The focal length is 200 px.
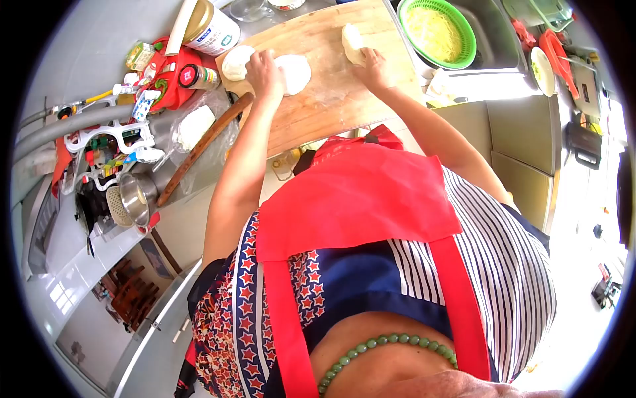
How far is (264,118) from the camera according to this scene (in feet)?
1.161

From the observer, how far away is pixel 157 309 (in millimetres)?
1207

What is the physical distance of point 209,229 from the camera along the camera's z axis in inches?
10.51

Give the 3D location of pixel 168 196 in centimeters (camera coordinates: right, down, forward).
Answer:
(-59.3, -0.5, 61.9)

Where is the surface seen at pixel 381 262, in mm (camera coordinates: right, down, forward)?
(47, 52, 154)

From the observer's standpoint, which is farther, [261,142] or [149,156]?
[149,156]

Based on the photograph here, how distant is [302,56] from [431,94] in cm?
35.2

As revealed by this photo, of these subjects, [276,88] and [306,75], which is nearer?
[276,88]

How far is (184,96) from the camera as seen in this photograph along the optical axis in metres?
0.440

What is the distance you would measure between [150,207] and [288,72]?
27.44 inches

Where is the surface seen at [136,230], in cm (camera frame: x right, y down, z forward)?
(-222.3, 38.6, 163.0)

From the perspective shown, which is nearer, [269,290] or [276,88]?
[269,290]

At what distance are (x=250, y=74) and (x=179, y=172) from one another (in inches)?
16.65

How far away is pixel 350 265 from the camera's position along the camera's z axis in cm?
15.9

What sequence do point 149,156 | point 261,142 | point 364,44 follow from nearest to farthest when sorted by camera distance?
point 261,142, point 364,44, point 149,156

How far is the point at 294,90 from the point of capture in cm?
44.9

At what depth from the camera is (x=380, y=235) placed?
165 millimetres

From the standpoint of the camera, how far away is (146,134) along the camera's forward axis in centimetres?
52.4

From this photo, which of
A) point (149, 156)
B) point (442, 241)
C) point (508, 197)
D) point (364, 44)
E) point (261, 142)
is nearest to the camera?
point (442, 241)

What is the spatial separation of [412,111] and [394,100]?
47mm

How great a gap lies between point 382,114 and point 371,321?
48.2 centimetres

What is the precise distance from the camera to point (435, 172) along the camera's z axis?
0.208 meters

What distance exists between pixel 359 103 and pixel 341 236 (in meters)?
0.406
